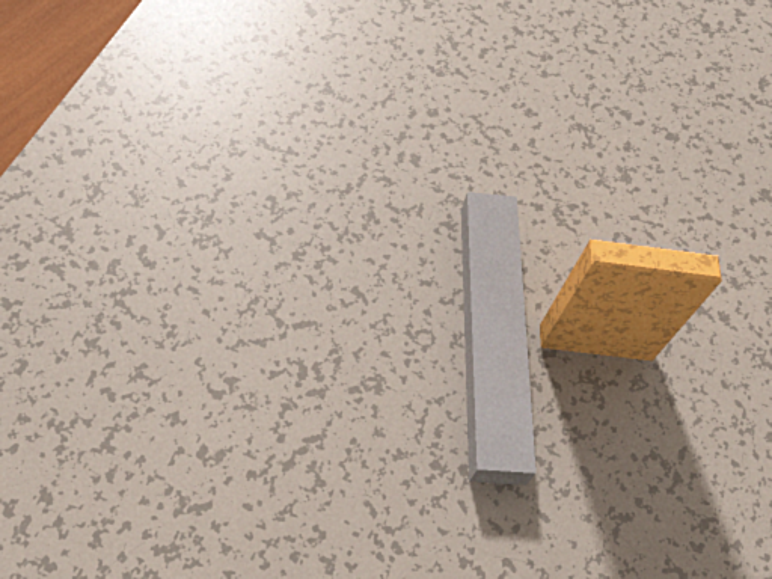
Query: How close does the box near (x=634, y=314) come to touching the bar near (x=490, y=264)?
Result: 0.7 centimeters
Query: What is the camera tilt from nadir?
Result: 32 degrees
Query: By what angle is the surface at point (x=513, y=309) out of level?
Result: 0 degrees
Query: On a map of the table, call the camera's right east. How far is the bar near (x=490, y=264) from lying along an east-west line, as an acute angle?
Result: 89 degrees
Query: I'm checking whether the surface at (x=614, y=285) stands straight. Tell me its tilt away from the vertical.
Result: 0 degrees
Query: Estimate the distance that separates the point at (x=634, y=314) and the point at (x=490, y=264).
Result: 4.8 centimeters
